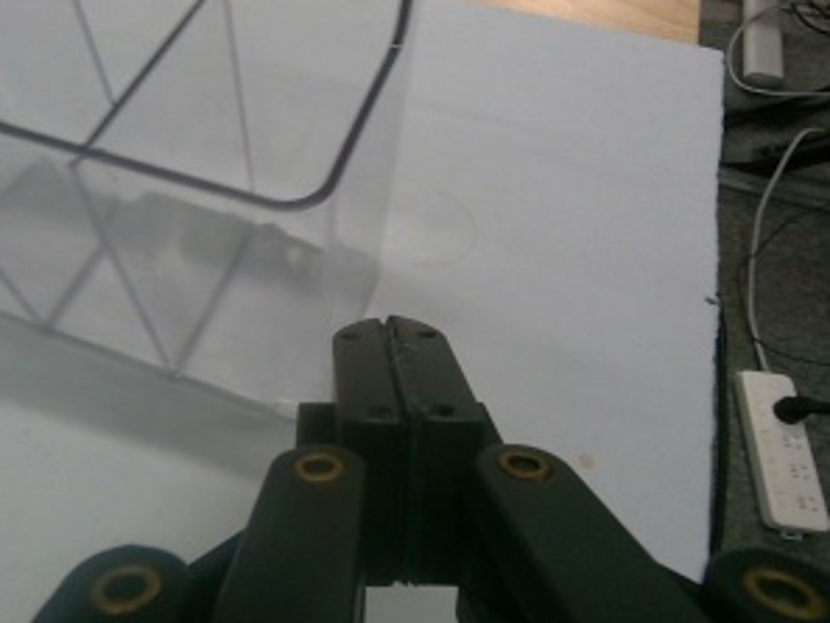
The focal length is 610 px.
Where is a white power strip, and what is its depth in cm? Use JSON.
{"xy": [792, 504], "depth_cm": 77.0}
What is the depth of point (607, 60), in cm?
24.3
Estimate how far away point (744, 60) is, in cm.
118.7
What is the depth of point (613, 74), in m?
0.238
